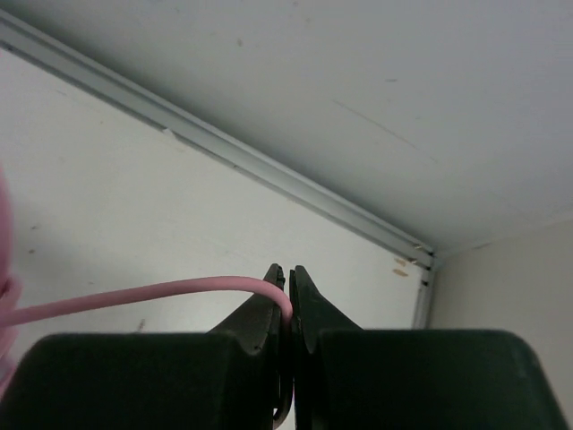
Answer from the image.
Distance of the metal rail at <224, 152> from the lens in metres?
0.535
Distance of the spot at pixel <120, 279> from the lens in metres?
0.416
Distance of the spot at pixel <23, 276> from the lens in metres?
0.378
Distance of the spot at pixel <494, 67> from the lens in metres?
0.335
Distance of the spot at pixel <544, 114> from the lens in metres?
0.361
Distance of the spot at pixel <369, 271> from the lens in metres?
0.572
